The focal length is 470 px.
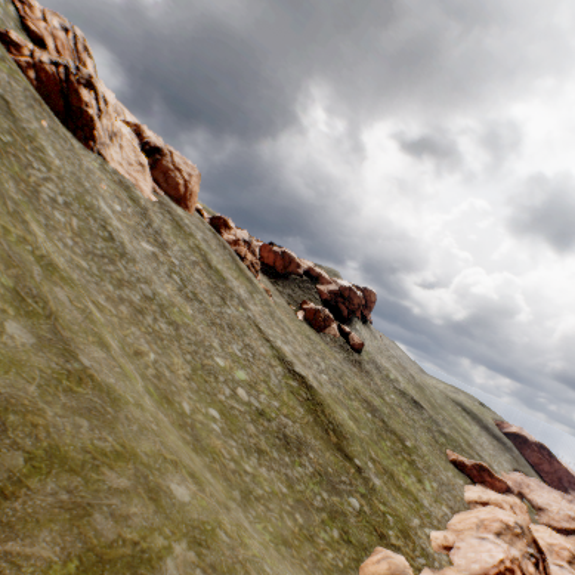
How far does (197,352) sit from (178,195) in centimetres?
3137

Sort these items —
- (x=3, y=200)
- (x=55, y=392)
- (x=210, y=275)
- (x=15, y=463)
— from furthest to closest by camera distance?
(x=210, y=275) → (x=3, y=200) → (x=55, y=392) → (x=15, y=463)

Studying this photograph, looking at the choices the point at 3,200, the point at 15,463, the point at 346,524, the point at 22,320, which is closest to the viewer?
the point at 15,463

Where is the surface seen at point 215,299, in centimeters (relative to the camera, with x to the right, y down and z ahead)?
(-679, 148, 4853)

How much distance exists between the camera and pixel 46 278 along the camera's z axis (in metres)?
21.4

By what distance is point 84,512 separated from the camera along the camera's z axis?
45.3 ft

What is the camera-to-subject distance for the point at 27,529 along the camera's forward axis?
12476 millimetres

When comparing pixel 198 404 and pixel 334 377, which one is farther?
pixel 334 377

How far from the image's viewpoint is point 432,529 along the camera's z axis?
4417 cm

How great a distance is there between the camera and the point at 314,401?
4720cm

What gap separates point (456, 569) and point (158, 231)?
43191 millimetres

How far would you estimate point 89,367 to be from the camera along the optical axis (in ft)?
63.5

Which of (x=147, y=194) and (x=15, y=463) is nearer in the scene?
(x=15, y=463)

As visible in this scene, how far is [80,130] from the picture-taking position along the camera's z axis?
50.6m

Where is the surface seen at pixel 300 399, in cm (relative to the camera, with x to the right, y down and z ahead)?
(150, 1124, 4591)

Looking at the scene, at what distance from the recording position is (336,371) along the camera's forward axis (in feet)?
219

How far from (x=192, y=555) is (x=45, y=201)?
83.0ft

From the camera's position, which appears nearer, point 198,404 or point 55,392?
point 55,392

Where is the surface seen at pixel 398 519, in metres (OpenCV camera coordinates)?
(10.21, 21.43, 40.48)

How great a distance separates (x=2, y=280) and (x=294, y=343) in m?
44.3

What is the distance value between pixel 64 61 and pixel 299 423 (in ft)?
136

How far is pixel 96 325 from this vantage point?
23.3 m

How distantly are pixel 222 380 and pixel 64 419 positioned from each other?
2148 centimetres
